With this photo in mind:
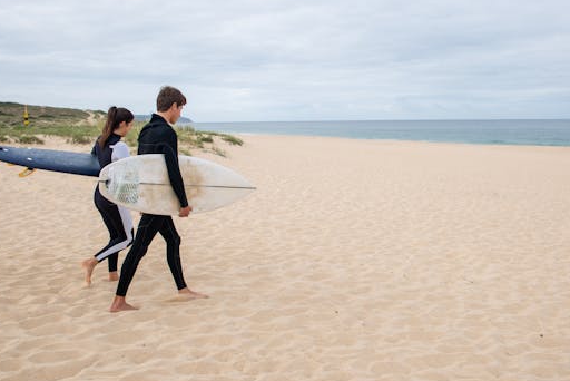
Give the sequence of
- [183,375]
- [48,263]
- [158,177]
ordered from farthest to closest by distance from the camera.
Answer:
1. [48,263]
2. [158,177]
3. [183,375]

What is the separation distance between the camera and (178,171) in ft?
12.9

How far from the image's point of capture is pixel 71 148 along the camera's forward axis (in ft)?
54.4

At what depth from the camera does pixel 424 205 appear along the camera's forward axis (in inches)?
379

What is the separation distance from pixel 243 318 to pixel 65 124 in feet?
82.7

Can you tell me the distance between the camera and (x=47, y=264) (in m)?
5.68

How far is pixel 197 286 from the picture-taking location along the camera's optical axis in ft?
16.5

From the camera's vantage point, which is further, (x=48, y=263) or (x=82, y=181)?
(x=82, y=181)

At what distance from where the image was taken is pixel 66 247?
642 centimetres

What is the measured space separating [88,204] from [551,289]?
8.49 m

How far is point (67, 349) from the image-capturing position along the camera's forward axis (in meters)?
3.66

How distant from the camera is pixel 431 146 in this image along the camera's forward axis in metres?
32.8

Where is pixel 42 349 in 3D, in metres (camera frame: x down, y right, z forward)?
(1.24, -1.88, 3.66)

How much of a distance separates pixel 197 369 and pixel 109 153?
7.52 ft

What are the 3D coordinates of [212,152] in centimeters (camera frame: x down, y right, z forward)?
(-166, -303, 1858)

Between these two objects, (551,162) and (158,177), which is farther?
(551,162)

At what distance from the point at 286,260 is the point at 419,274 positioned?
178 centimetres

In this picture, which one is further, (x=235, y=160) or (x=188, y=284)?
(x=235, y=160)

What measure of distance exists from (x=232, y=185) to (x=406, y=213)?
208 inches

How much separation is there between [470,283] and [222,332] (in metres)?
3.05

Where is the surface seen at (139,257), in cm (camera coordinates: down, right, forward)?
(61, -131, 414)

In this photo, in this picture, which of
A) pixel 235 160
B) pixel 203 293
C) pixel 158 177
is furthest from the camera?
pixel 235 160

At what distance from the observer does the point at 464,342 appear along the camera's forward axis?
3743 mm
